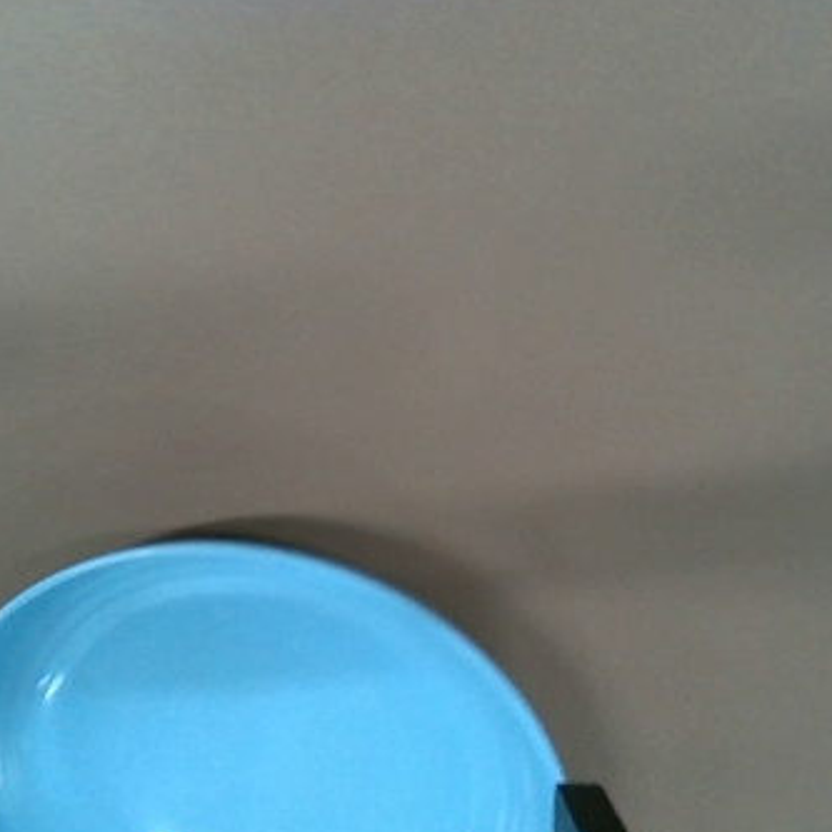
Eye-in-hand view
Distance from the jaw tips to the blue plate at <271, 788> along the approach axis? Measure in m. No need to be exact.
0.14 metres.
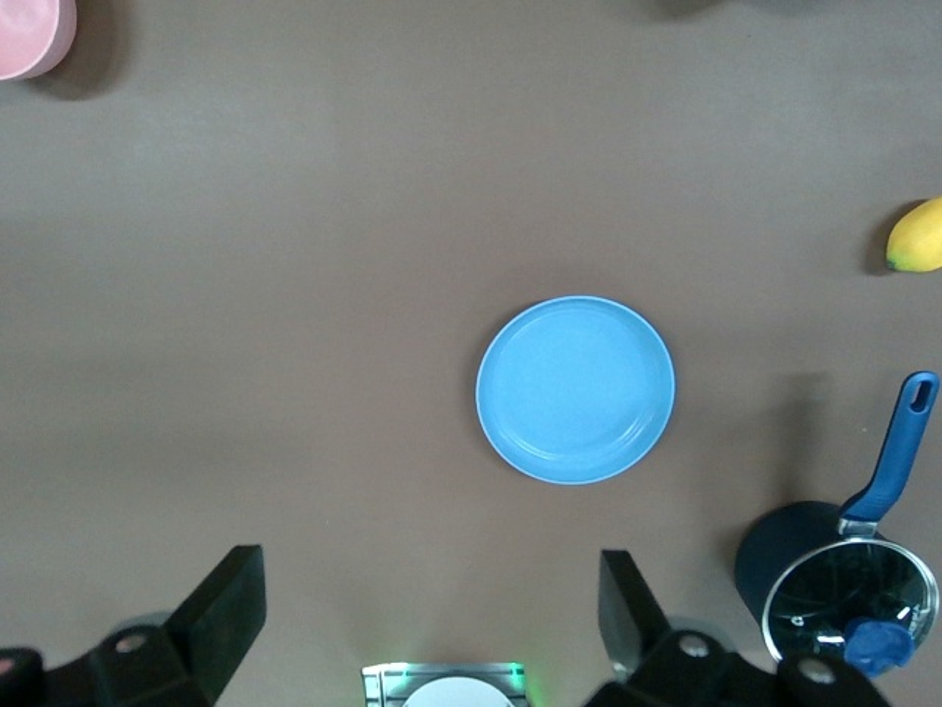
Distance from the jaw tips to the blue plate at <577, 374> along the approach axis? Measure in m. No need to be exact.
0.42 metres.
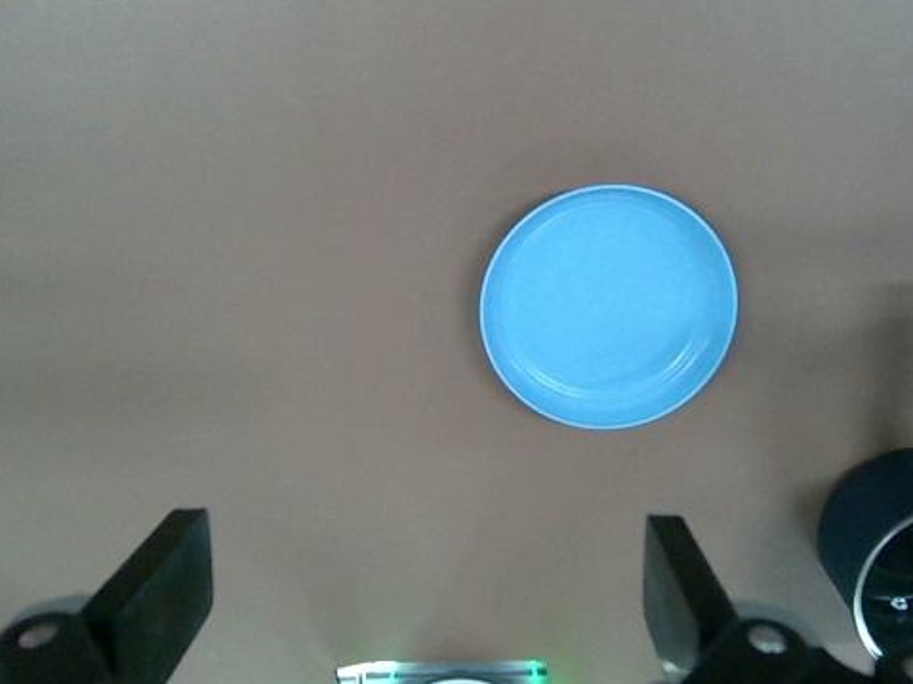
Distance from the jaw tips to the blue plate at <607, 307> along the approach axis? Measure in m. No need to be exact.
0.42 metres.
